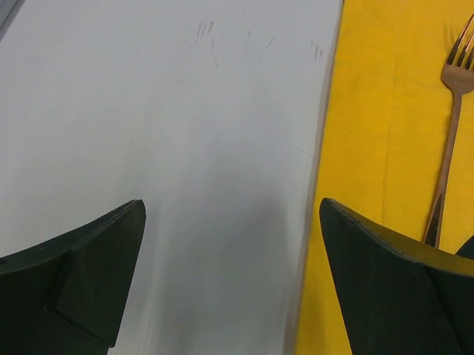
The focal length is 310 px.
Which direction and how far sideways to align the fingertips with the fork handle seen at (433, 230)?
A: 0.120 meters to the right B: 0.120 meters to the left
A

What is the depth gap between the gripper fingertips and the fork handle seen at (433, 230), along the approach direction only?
0.007 meters

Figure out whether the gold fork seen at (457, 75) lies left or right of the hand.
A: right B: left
A

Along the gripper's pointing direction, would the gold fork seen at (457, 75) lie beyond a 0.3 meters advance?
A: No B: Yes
A

